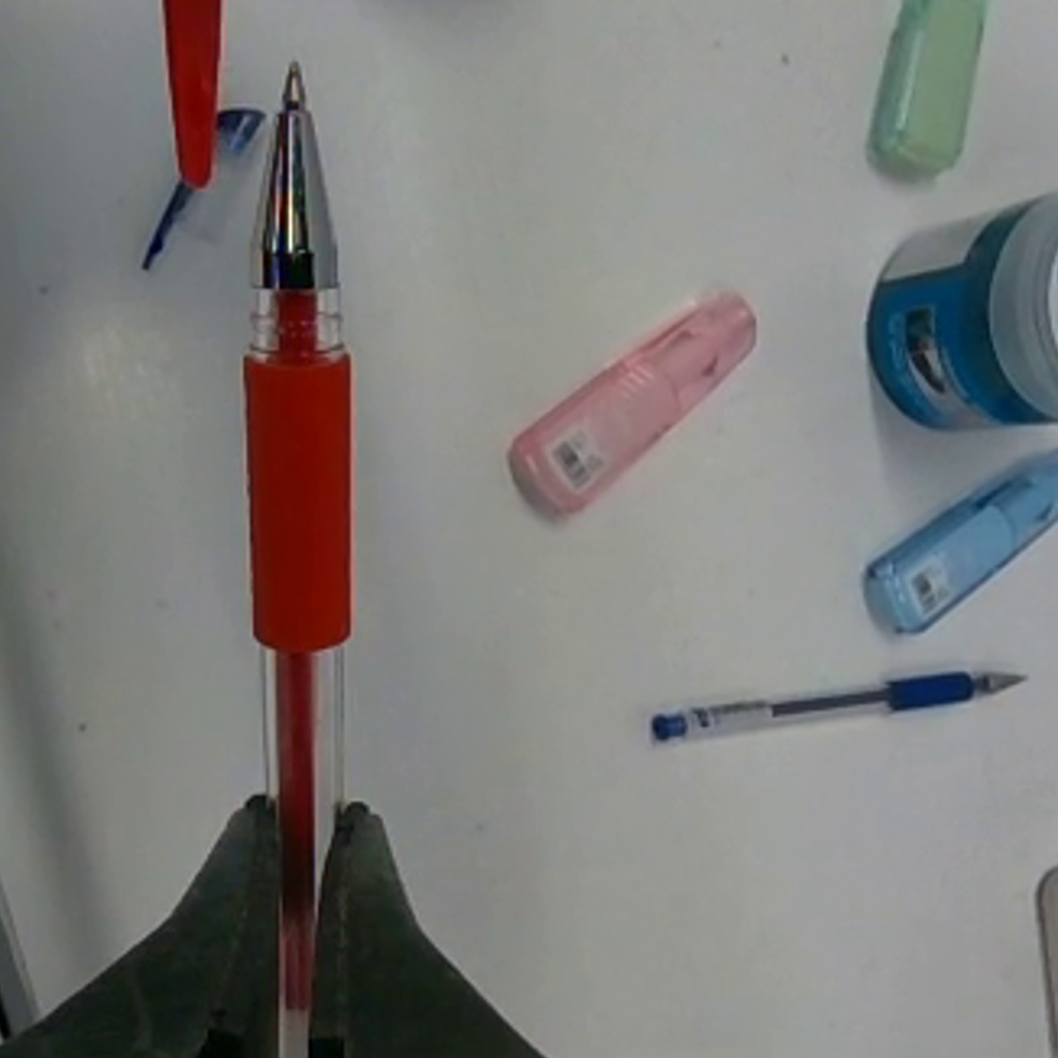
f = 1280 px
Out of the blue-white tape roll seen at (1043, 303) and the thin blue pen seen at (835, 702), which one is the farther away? thin blue pen
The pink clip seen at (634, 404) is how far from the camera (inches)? 14.3
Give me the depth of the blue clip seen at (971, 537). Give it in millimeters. 400
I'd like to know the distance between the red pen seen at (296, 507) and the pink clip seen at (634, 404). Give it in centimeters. 26.4
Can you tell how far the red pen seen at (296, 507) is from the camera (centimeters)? 12.2
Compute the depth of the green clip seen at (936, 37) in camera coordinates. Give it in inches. 14.8
